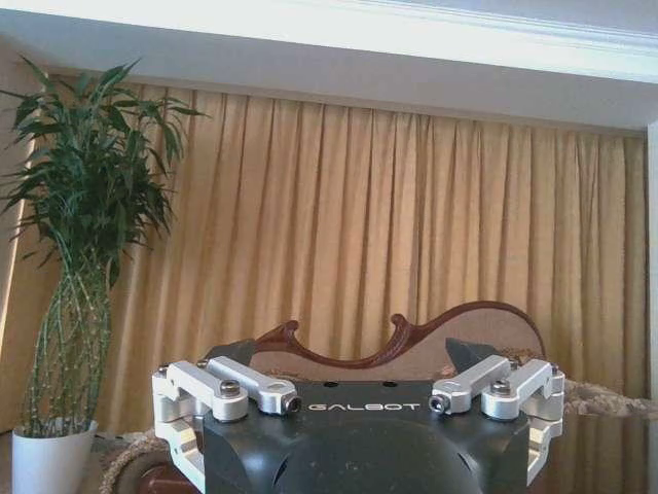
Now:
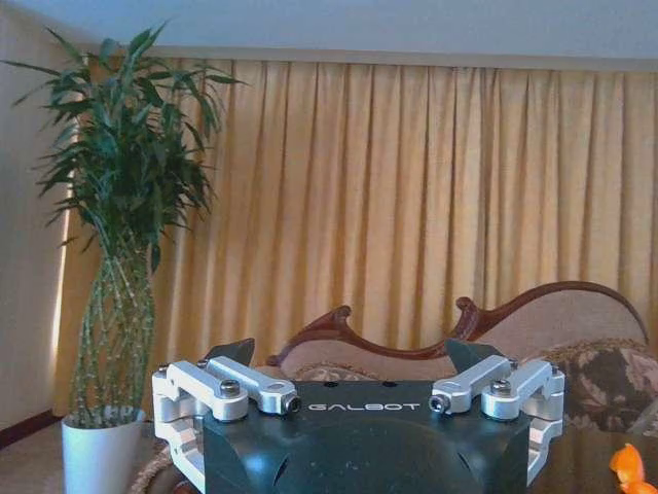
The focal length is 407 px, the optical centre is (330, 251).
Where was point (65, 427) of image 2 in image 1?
[16, 437]
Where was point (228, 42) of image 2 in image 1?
[192, 76]
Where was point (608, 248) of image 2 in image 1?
[519, 273]
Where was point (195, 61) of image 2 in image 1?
[157, 89]
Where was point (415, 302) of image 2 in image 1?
[357, 318]
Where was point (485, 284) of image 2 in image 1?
[417, 302]
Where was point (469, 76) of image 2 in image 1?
[407, 120]
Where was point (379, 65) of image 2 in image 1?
[330, 105]
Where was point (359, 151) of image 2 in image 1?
[309, 181]
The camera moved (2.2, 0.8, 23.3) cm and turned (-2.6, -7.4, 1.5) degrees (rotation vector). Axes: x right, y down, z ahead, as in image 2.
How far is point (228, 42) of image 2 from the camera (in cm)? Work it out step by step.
In image 1: (192, 76)
Lens distortion: small
Corrected for the turn = (192, 76) rotated by (2.6, 7.4, -1.5) degrees = (242, 63)
Shift in y = 63 − 42 = 21 px
Pixels from centre = 63 − 251 = -188 px
Depth = (focal length × move down − pixels from centre × move ahead) ÷ shift = (407 × 0.8 − (-188) × 23.3) ÷ 21 = (325.6 − (-4380.4)) ÷ 21 = 4706 ÷ 21 = 224.1 cm
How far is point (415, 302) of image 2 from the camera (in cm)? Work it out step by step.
In image 1: (357, 318)
Lens distortion: small
Corrected for the turn = (357, 318) rotated by (2.6, 7.4, -1.5) degrees = (412, 299)
Shift in x = 412 − 415 = -3 px, too small to triangulate
Depth by eye ≈ 239.6 cm
